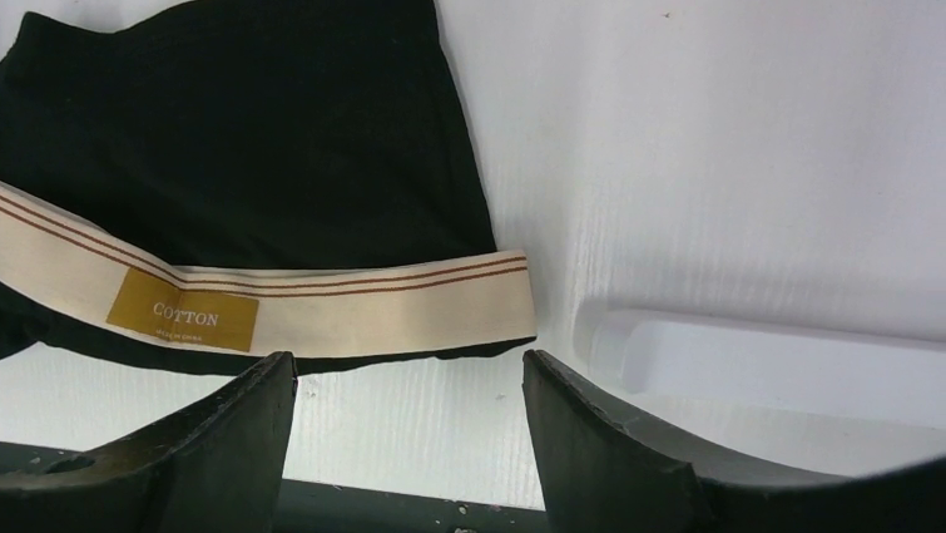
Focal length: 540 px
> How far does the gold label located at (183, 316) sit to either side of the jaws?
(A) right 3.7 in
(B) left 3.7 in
B
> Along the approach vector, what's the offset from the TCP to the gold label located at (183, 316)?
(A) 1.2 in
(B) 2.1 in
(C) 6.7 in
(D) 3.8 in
B
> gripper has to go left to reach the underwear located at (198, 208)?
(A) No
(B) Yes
B
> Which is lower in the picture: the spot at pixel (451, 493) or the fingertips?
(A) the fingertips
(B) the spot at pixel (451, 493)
B
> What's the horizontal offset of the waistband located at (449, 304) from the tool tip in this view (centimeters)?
right 1.6 cm
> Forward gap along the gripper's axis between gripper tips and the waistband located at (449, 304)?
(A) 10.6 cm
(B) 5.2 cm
B
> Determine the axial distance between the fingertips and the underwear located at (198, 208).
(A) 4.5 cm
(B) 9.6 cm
B
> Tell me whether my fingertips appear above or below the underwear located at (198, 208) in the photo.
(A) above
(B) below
B
